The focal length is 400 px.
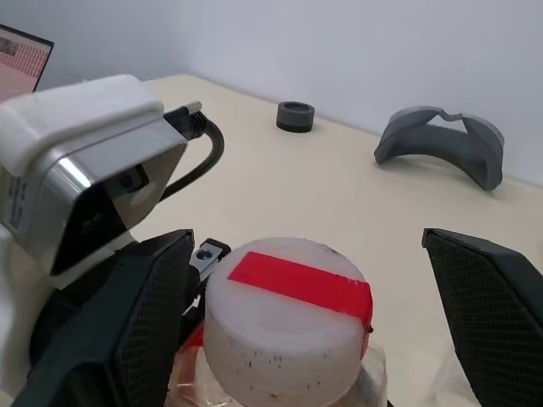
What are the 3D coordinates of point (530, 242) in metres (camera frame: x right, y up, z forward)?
(0.314, -0.048, 0.478)

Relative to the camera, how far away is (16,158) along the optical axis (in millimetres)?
92

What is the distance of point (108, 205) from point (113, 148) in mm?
18

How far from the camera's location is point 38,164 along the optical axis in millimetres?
94

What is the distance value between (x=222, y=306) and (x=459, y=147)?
1.824 ft

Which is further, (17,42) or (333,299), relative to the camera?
(17,42)

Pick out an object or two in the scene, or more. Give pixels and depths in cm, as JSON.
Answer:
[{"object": "white cap", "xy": [289, 329], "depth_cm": 9.2}]

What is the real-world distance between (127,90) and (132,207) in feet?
0.12

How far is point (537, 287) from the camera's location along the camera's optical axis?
0.226ft

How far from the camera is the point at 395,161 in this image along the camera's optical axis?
2.043ft

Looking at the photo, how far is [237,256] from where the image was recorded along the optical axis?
115 mm

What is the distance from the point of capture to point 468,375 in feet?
0.27

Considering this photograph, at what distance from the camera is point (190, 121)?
5.85 inches

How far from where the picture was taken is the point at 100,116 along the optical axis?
10.5 cm

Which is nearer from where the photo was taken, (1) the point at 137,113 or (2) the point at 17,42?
(1) the point at 137,113

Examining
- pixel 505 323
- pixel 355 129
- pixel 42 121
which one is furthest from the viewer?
pixel 355 129

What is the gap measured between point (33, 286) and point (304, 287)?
89 millimetres

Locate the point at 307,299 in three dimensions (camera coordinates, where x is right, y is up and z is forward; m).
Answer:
(0.009, -0.024, 0.100)
